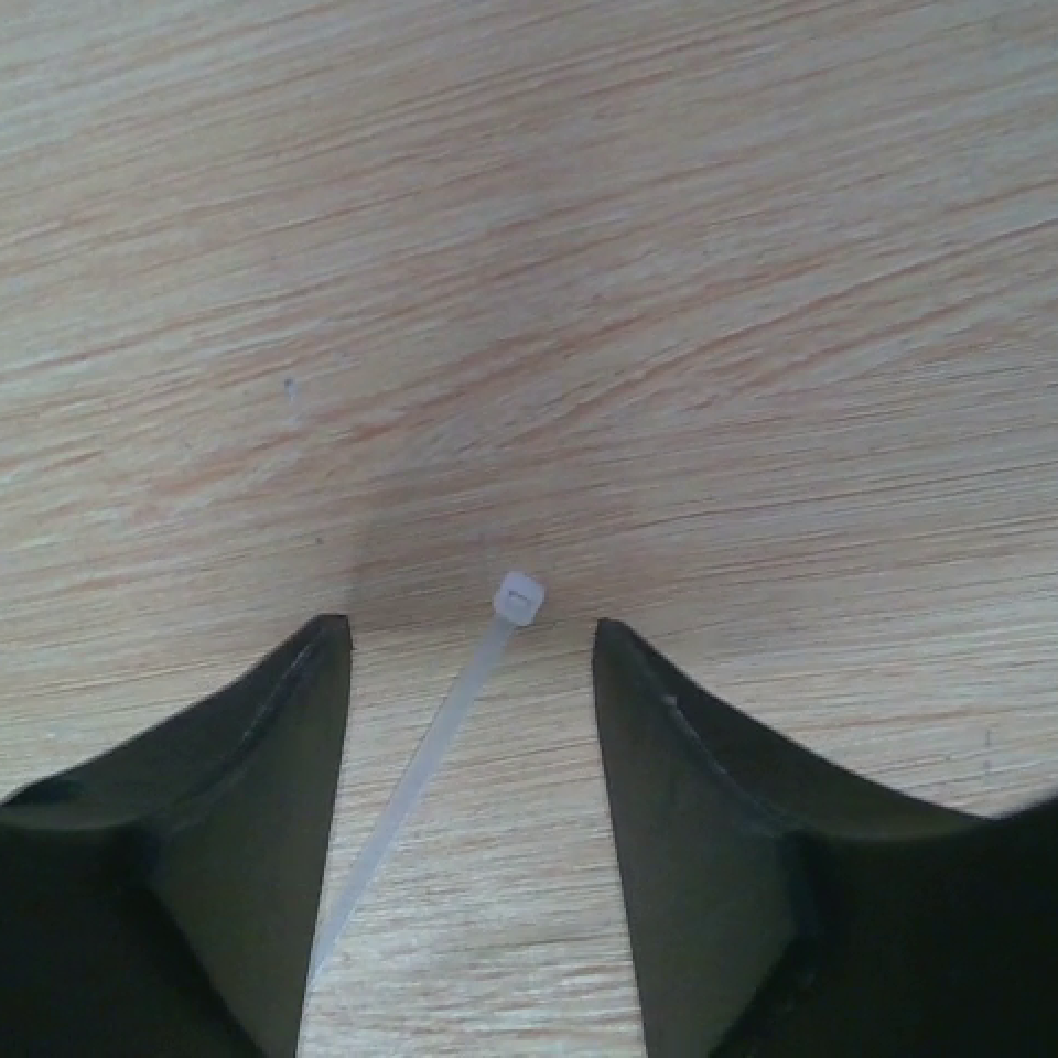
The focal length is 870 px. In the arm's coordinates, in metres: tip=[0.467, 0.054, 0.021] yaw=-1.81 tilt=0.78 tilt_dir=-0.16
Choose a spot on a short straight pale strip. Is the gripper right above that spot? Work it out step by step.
Short straight pale strip: at (519, 600)
Going straight down, the gripper lands at: (468, 630)
Error right in the image ≈ 0.009 m
Error up in the image ≈ 0.006 m
Image right, in the arm's axes = (cos(yaw), sin(yaw)) = (cos(-1.81), sin(-1.81)) = (-0.237, -0.972)
Image up, in the arm's axes = (-sin(yaw), cos(yaw)) = (0.972, -0.237)
Move = error right * image right + error up * image up = 0.009 * (-0.237, -0.972) + 0.006 * (0.972, -0.237) = (0.004, -0.010) m
Target = tip + move = (0.467, 0.054) + (0.004, -0.010) = (0.471, 0.044) m
Length of the move = sqrt(0.004^2 + (-0.010)^2) = 0.011 m
Lined up (within 0.02 m)? 0.011 < 0.02, so yes
